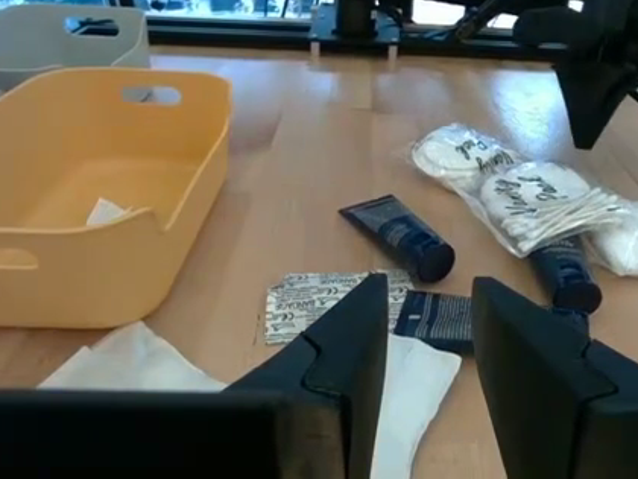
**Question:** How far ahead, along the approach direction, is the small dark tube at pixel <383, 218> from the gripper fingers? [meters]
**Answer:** Around 0.225 m

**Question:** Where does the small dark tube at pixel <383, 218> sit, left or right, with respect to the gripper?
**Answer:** Left

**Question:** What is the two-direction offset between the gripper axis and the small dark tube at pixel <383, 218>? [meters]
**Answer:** Left 0.010 m / down 0.067 m

